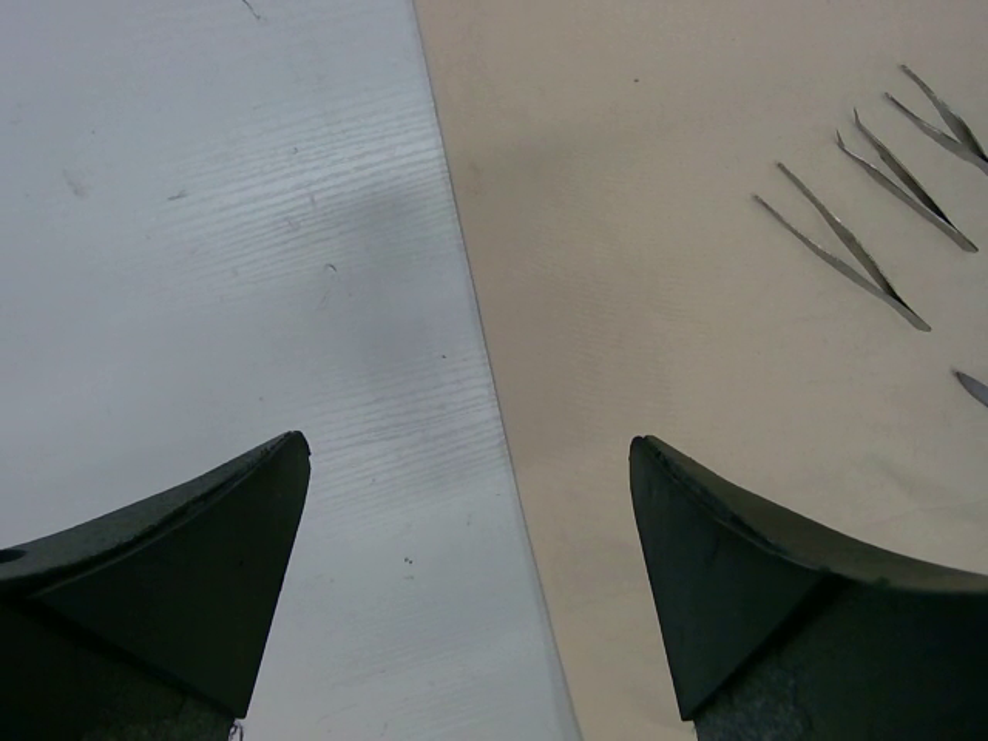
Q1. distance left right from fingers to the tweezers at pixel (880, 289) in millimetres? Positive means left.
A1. -222

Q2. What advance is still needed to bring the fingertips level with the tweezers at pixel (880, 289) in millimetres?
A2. 175

